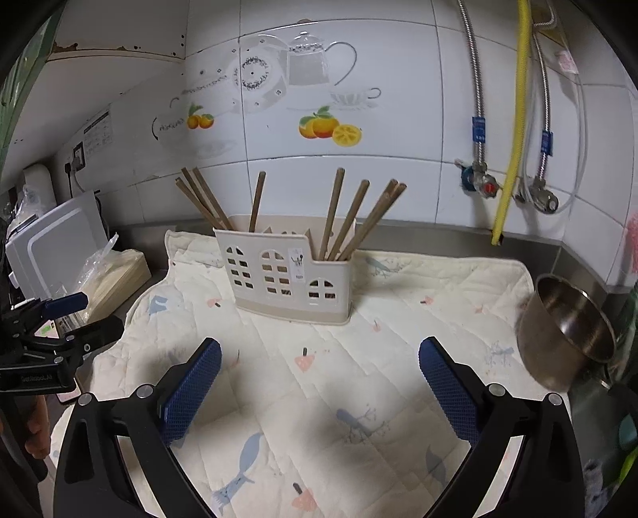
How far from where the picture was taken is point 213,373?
9.9 centimetres

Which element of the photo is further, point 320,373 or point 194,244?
point 194,244

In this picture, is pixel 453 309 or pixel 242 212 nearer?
pixel 453 309

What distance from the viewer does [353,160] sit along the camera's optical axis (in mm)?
362

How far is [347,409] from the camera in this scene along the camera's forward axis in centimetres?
23.8

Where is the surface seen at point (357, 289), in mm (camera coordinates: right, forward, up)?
(68, 417, -31)

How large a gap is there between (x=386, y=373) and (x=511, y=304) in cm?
28.5

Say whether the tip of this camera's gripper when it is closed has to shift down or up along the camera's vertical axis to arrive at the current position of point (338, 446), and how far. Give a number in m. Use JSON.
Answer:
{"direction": "down", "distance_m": 0.138}

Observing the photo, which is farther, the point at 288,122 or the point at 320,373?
the point at 288,122

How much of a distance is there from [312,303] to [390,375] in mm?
144

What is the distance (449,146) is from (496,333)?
0.997 feet

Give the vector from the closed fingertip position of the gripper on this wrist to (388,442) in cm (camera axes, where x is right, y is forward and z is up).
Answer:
(7.0, 6.8, -13.6)

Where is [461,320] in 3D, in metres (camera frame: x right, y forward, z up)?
(0.227, 0.335, -0.079)

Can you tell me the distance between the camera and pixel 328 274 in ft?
1.021

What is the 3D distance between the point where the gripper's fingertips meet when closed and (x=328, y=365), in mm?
182

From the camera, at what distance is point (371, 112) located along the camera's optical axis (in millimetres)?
315

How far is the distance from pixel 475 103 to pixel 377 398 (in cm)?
45.0

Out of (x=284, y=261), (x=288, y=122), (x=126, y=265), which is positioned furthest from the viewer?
(x=126, y=265)

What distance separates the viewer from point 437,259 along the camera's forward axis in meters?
0.385

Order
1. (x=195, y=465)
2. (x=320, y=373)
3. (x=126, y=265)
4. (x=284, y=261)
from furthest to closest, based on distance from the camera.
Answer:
(x=126, y=265) → (x=284, y=261) → (x=320, y=373) → (x=195, y=465)

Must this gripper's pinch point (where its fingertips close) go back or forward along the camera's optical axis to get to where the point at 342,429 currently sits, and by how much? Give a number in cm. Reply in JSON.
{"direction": "forward", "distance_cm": 8.7}

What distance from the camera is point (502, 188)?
1.049 feet

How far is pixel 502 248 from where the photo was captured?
35.4cm

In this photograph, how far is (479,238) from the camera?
358mm

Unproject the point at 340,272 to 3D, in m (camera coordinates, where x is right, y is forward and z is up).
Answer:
(0.028, 0.307, -0.002)

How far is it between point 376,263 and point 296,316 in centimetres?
16.1

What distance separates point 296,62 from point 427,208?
1.078ft
